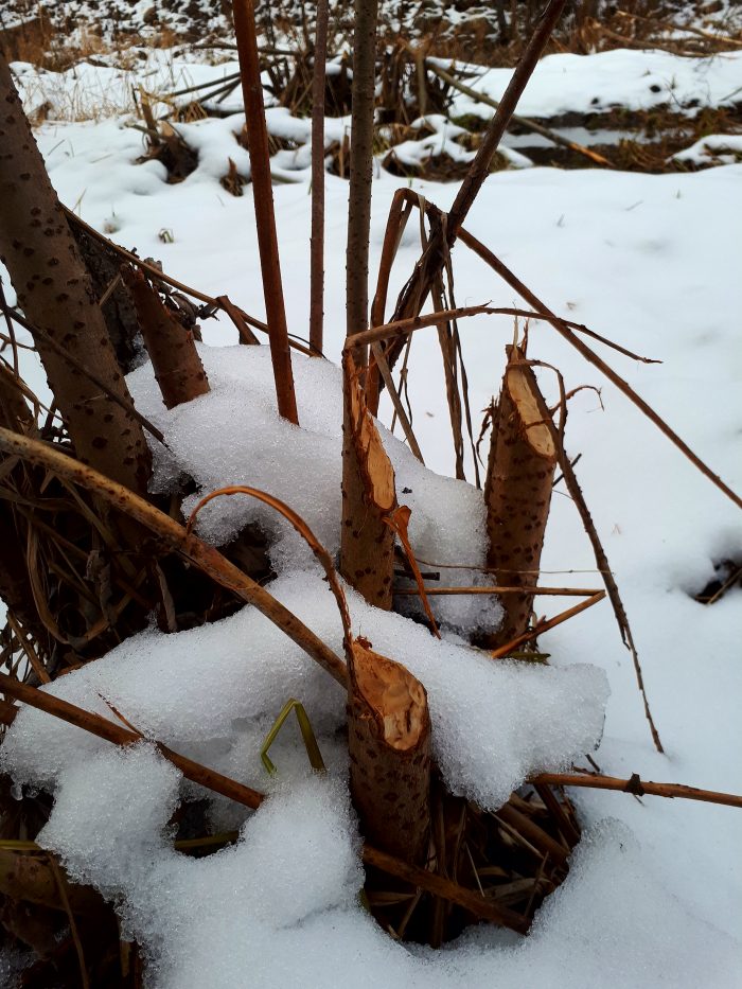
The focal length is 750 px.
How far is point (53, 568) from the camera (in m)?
0.58
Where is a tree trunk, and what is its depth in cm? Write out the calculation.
Pixel: (518, 491)
Edges: (508, 641), (523, 353)
Size in pixels = √((523 - 508)² + (641 - 353)²) = 288 px
Physical size ≈ 22.5 cm
Depth = focal length × physical size / size in pixels = 750 × 22.5 / 288 = 58.6 cm
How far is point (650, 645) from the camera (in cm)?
77.0
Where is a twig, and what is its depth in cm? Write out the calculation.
Pixel: (608, 584)
Edges: (560, 444), (664, 749)
Size in pixels = √((664 - 560)² + (749 - 444)²) = 322 px
Physical size ≈ 21.6 cm
Depth = focal length × physical size / size in pixels = 750 × 21.6 / 322 = 50.3 cm
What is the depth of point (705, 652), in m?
0.75
